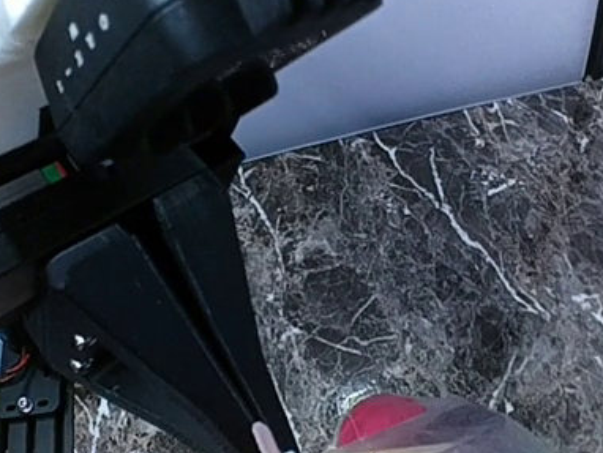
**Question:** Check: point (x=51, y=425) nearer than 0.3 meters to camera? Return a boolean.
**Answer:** false

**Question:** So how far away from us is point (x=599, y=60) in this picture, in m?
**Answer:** 0.655 meters

